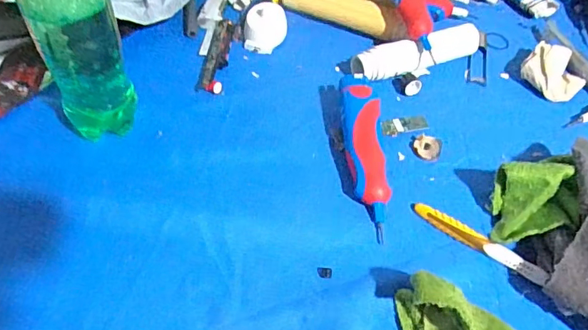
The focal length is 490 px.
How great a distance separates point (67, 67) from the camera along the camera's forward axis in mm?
361

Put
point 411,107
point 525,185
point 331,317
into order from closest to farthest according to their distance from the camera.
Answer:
point 331,317
point 525,185
point 411,107

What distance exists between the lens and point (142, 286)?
355 mm

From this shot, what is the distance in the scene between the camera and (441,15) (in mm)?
566

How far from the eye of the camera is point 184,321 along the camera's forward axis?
1.122 ft

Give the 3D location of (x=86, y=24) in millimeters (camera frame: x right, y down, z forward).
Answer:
(-150, -102, 350)

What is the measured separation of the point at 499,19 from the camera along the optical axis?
1.901 feet

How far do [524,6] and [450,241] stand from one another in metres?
0.353

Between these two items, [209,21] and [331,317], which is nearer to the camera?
[331,317]

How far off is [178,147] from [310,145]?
0.392 ft

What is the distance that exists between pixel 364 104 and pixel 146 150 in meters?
0.198

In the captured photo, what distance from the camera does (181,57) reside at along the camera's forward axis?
506mm

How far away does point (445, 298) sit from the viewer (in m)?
0.313

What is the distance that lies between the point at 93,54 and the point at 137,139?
0.095 m

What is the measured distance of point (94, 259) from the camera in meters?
0.366

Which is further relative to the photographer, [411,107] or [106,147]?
[411,107]

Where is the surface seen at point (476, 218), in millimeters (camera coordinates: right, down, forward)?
(152, 44, 404)

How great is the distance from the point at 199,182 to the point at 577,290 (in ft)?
0.966

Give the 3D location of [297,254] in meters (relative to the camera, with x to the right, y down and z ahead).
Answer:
(0.003, 0.070, 0.377)

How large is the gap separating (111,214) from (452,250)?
0.892 feet

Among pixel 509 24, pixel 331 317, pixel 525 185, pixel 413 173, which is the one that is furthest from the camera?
pixel 509 24

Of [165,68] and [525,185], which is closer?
[525,185]

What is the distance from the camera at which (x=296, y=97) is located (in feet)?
1.598
